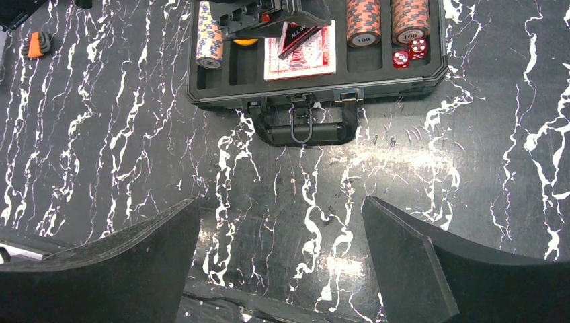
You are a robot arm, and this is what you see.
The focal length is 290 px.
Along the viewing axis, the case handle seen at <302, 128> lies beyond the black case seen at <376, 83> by five centimetres.
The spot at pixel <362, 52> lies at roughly thirty-six centimetres from the camera.
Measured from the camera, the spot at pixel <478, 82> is thirty-five centimetres away.
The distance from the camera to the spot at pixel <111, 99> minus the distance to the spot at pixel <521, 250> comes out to twenty centimetres.
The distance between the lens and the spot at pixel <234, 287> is forty-one centimetres.
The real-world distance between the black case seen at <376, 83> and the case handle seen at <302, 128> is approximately eleven centimetres.
